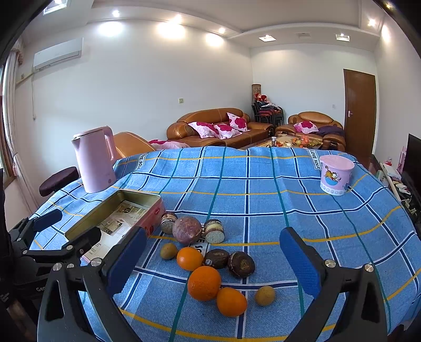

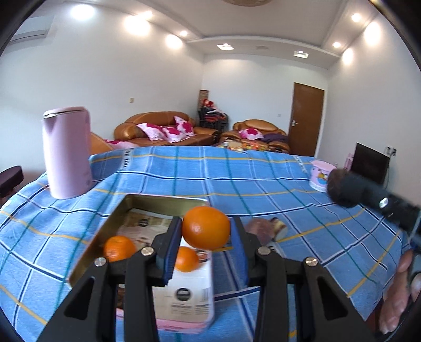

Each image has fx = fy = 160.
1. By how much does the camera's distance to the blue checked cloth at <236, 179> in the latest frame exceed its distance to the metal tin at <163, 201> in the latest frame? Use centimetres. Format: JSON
{"value_cm": 18.1}
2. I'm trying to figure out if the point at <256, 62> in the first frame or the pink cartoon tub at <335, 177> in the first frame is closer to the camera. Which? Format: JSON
{"value": "pink cartoon tub at <335, 177> in the first frame"}
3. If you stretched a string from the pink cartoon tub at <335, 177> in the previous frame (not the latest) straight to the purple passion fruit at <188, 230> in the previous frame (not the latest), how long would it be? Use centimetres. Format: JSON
{"value_cm": 36.4}
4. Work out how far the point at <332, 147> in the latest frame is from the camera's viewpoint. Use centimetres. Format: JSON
{"value_cm": 282.9}
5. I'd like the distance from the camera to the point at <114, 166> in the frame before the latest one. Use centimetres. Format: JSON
{"value_cm": 59.7}
